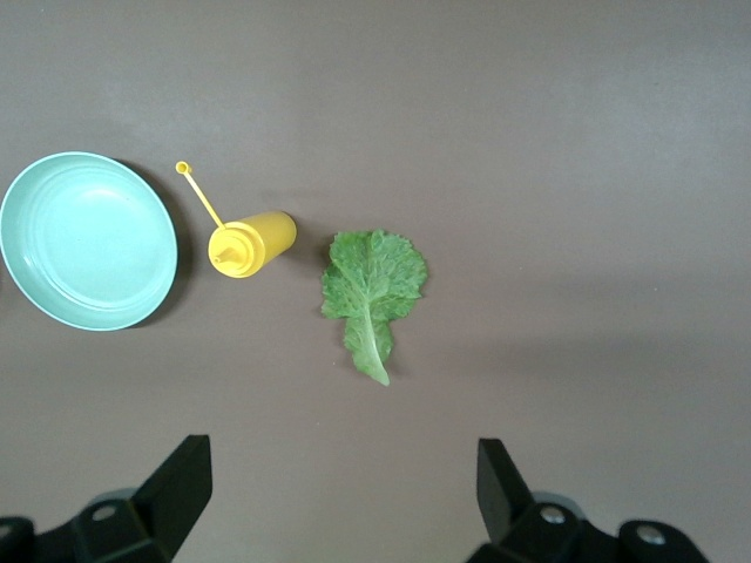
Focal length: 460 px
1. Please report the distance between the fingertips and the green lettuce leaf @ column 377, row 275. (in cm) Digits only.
34.5
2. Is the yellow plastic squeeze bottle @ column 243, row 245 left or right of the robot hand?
left
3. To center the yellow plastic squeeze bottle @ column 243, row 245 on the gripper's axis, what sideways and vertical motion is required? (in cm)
left by 9.5 and up by 6.6
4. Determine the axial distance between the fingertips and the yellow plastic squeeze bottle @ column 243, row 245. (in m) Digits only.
0.209
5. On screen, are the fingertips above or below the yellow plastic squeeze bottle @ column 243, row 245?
below
